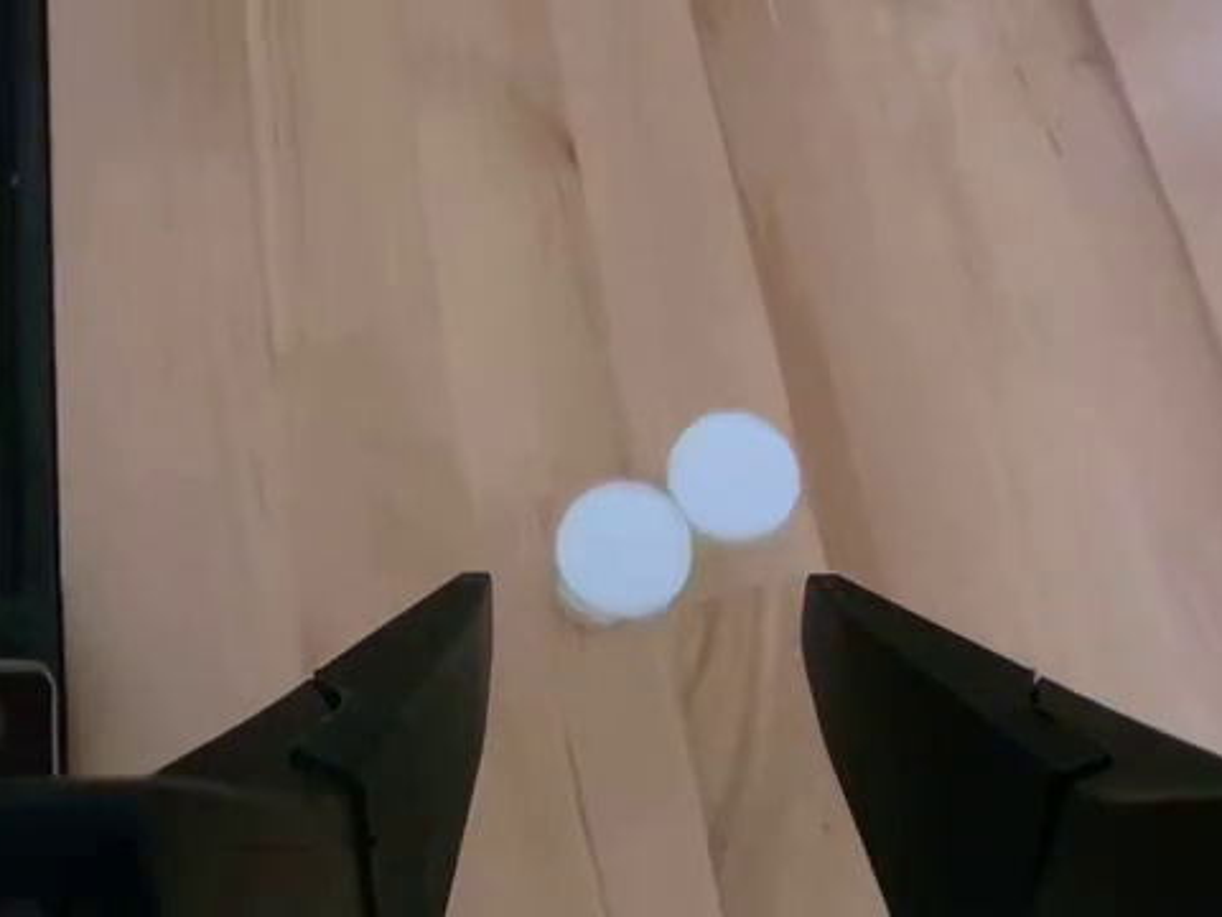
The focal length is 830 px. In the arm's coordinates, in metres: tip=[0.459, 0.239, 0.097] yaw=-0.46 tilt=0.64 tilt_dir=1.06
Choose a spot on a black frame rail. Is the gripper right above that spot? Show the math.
Black frame rail: pixel (14, 304)
Going straight down, the gripper lands at: (625, 631)
Gap right in the picture ≈ -0.167 m
Gap up in the picture ≈ 0.094 m
Picture right, in the arm's axes = (cos(yaw), sin(yaw)) = (cos(-0.46), sin(-0.46)) = (0.896, -0.444)
Picture up, in the arm's axes = (-sin(yaw), cos(yaw)) = (0.444, 0.896)
Move = gap right · picture right + gap up · picture up = -0.167 · (0.896, -0.444) + 0.094 · (0.444, 0.896) = (-0.108, 0.158) m
Target = tip + move = (0.459, 0.239) + (-0.108, 0.158) = (0.351, 0.397) m
Length of the move = √((-0.108)² + 0.158²) = 0.191 m
Lined up (within 0.02 m)? 0.191 ≥ 0.02, so no
